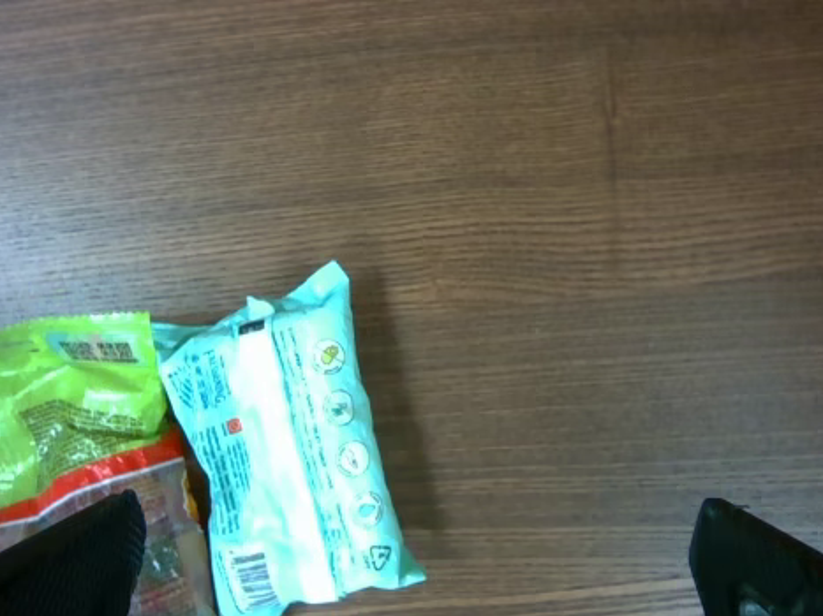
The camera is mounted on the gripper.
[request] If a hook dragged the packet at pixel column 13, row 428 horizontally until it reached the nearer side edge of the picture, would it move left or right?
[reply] left
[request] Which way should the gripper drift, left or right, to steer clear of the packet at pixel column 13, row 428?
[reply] right
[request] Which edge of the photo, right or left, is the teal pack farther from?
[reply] right
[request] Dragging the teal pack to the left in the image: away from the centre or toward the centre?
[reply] away from the centre
